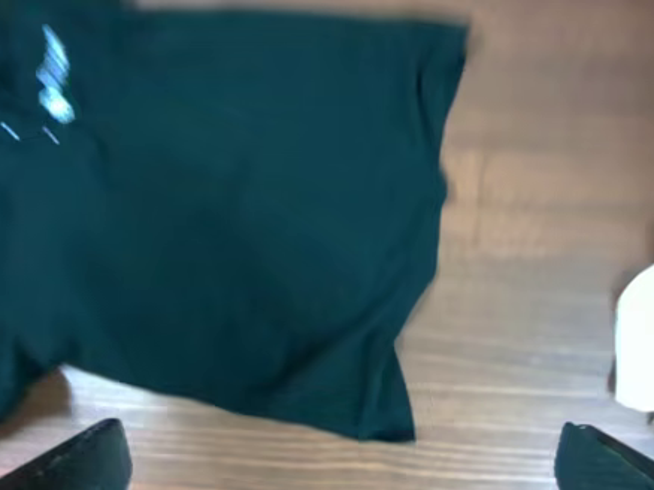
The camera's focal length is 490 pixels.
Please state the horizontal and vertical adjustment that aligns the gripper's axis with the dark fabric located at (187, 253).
You'd move 163 mm left and 111 mm down.

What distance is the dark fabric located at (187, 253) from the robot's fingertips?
410 mm away.

